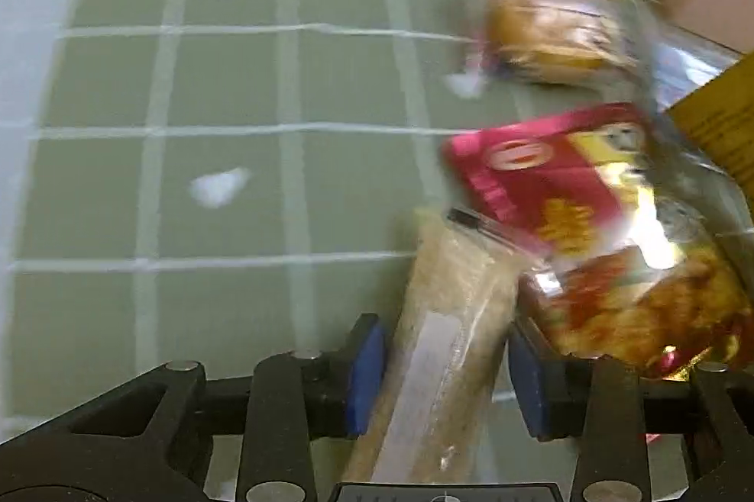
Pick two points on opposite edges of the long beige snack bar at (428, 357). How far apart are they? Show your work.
True size ≈ 2.7 cm
Endpoints: (392, 347), (495, 377)
Apparent size = sqrt((495 - 392)^2 + (377 - 347)^2) = 107 px
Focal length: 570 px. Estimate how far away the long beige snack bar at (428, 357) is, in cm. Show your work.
Distance from the camera = focal length * true size / apparent size = 570 * 2.7 / 107 = 14.4 cm
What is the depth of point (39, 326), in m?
0.133
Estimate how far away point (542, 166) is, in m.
0.204
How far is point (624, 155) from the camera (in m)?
0.214
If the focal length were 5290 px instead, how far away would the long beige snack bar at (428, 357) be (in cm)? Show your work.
Distance from the camera = focal length * true size / apparent size = 5290 * 2.7 / 107 = 133.5 cm
